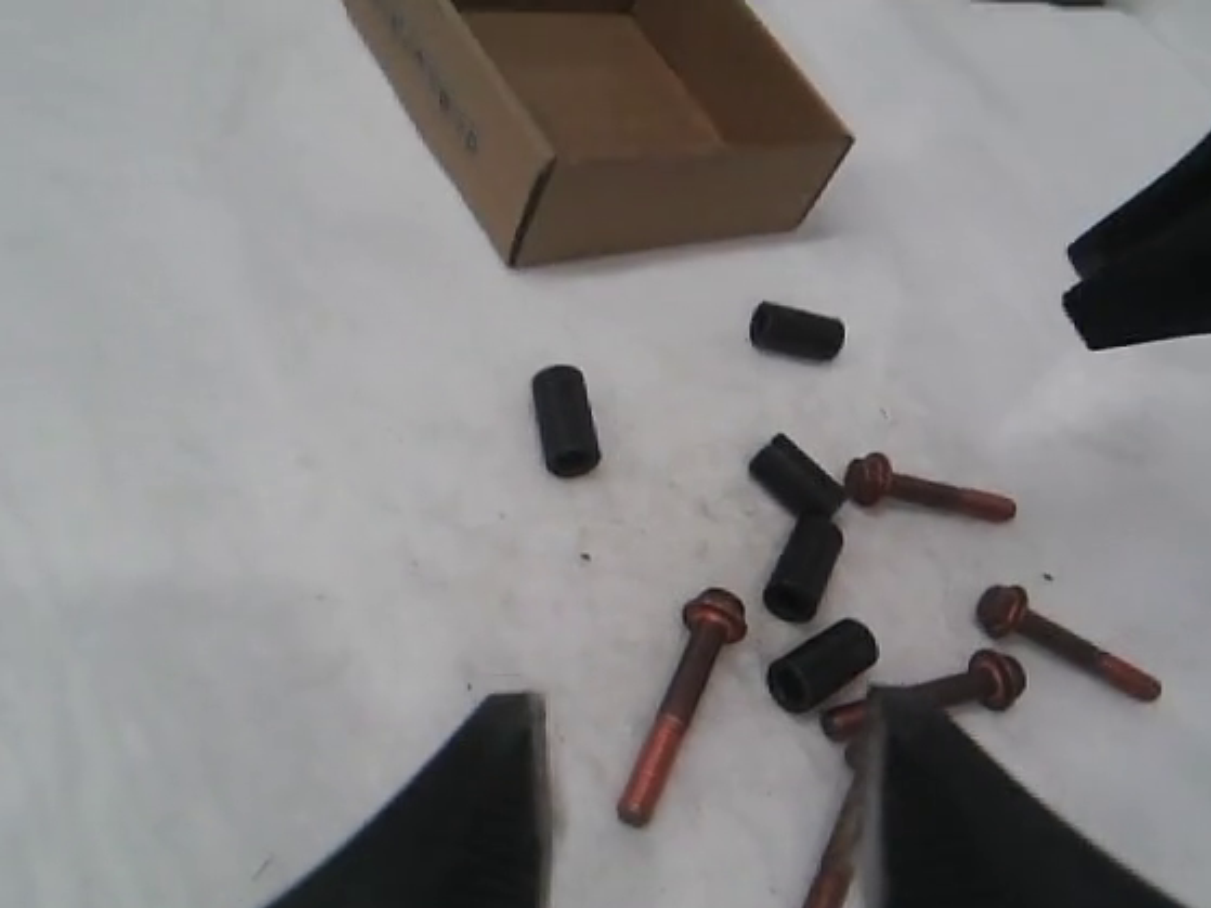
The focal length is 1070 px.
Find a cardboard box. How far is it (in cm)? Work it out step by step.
Location: (599, 128)
Edges: (421, 133), (848, 133)
Apparent size = 848 − 421 = 427 px
Actual size ≈ 16.0 cm
Depth = focal length × actual size / apparent size = 1070 × 16.0 / 427 = 40.1 cm
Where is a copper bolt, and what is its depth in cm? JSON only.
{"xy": [1004, 607], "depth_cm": 34.8}
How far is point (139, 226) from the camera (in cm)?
31.6
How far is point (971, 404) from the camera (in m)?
0.420
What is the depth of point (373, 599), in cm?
27.7
